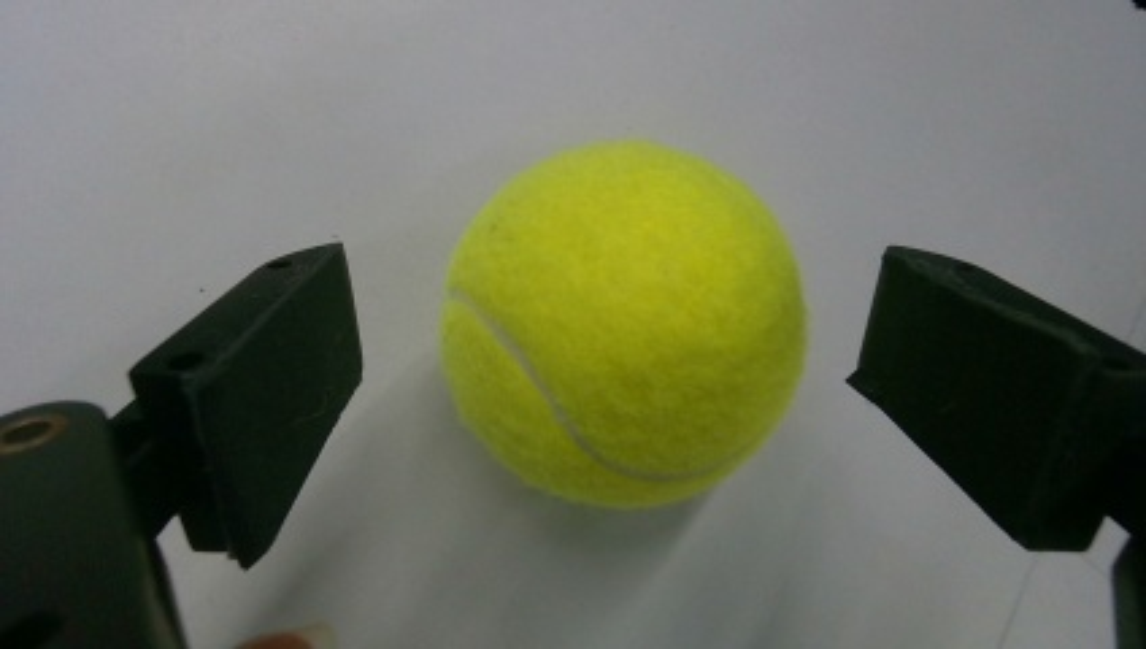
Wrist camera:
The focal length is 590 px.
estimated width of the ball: 58 millimeters
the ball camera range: 79 millimeters
